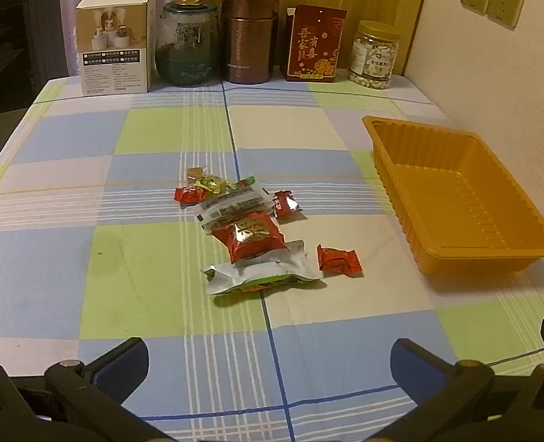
Q: How far would I have to move to get from the surface at [95, 236] to the counter near [160, 280] in a straight line (centimeters)? Round it.
A: 10
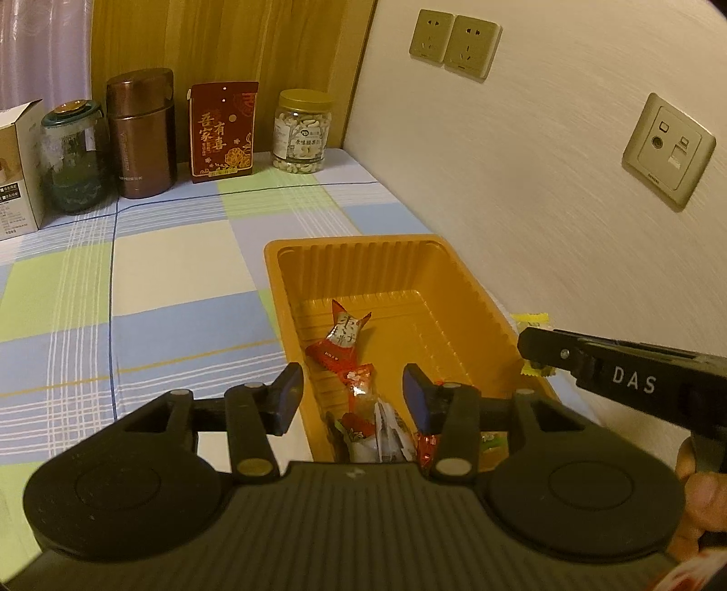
Q: How far would I have to move to get from the brown canister near [143, 132] to the red box near [223, 132] in a straight line (centimeters)? Round it.
A: 13
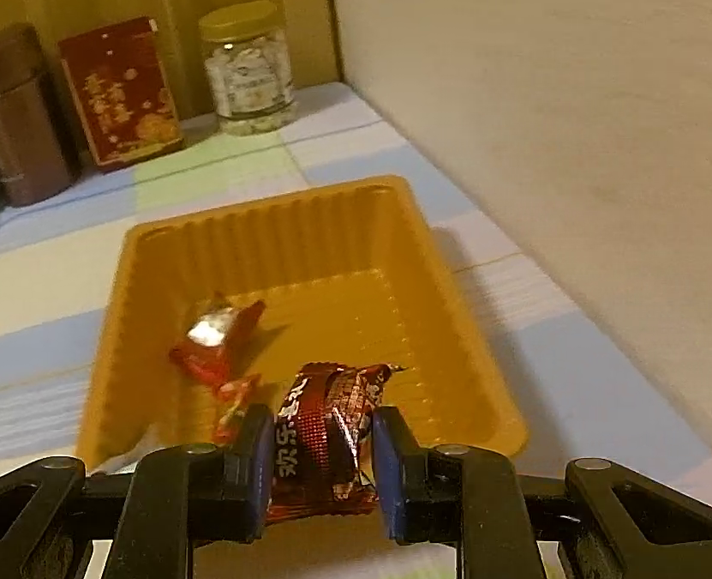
Q: How far would I have to move to get from the surface at [457, 402] to the surface at [278, 564] in a straight line (centimeters)? Round it.
A: 12
